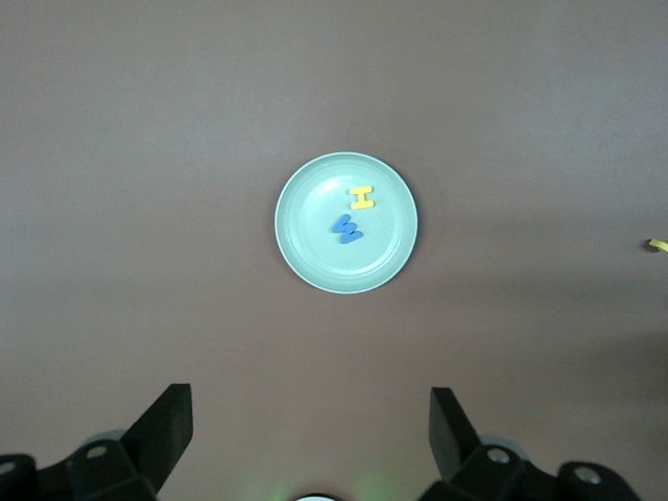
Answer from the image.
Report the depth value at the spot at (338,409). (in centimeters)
Roughly 65.2 cm
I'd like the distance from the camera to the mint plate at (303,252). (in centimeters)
Roughly 59.4 cm
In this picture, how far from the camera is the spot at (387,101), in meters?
Roughly 0.552 m
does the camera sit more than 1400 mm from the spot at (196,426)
Nope
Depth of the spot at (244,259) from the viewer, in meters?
Roughly 0.614 m
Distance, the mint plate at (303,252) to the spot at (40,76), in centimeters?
Roughly 46.0 cm
